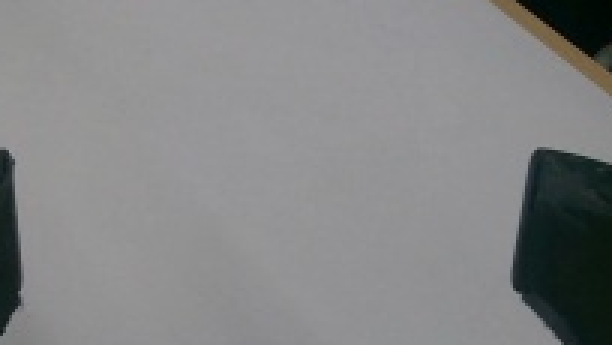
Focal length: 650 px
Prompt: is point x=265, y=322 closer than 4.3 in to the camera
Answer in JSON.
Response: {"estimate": false}

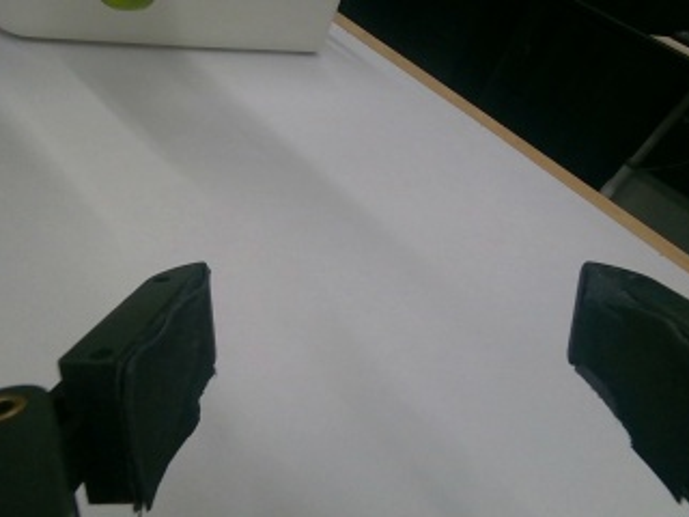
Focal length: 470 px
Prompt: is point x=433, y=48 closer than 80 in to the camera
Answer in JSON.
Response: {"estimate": true}

